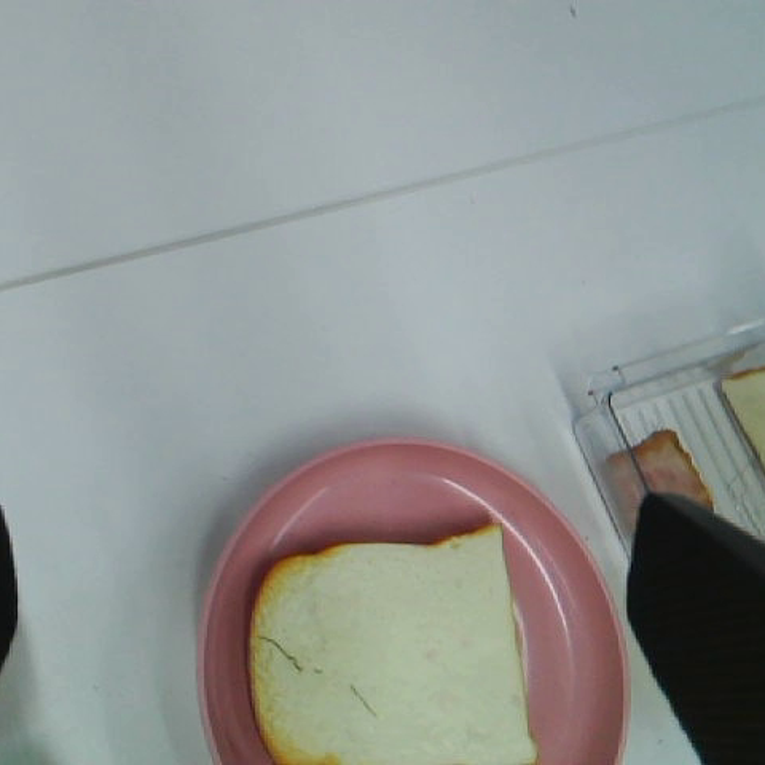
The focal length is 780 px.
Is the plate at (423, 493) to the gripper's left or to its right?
right
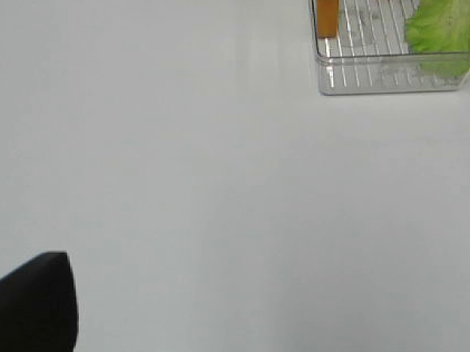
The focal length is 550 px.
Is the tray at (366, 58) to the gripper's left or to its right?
right
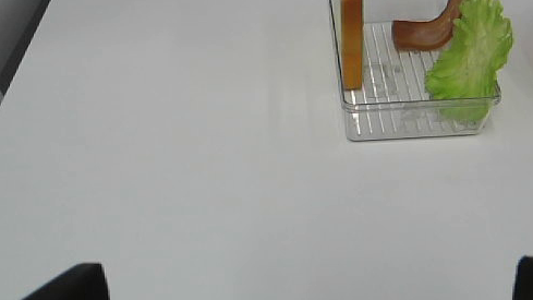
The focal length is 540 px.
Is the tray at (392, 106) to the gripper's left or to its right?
right
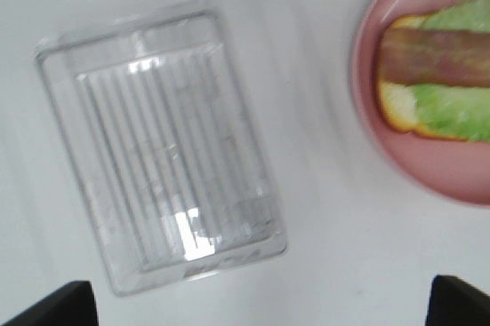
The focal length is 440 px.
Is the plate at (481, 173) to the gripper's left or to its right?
right
